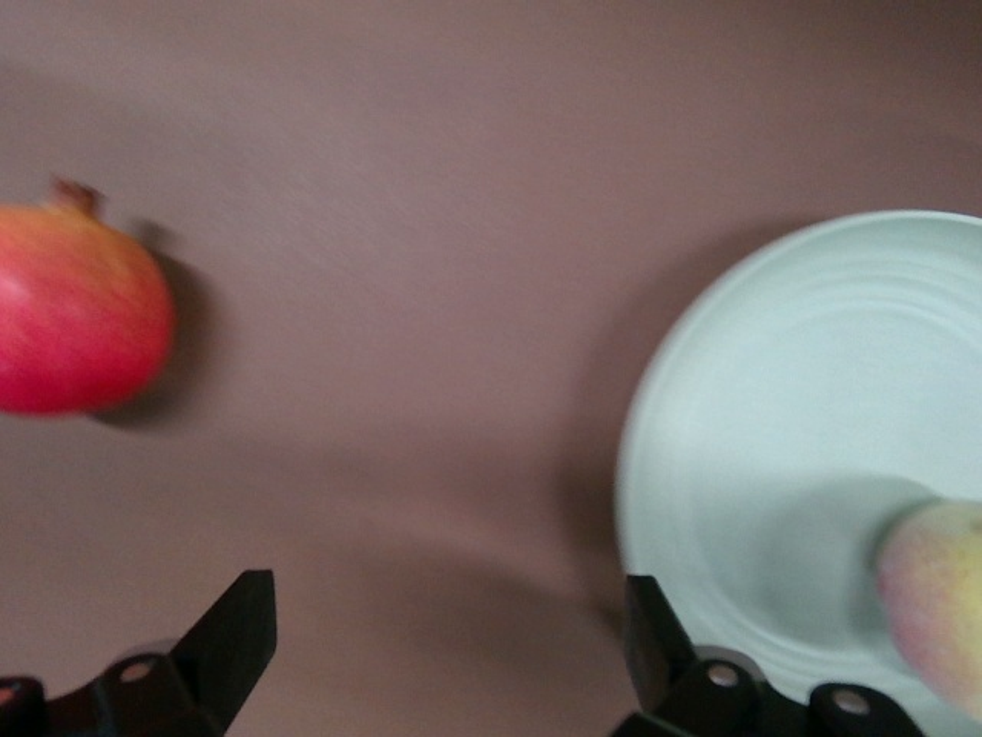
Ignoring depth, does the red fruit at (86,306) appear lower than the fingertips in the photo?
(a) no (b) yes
a
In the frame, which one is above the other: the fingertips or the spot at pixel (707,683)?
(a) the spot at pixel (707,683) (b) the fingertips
b
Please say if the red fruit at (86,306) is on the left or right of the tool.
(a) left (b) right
a
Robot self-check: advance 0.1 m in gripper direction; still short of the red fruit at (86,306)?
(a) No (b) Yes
a
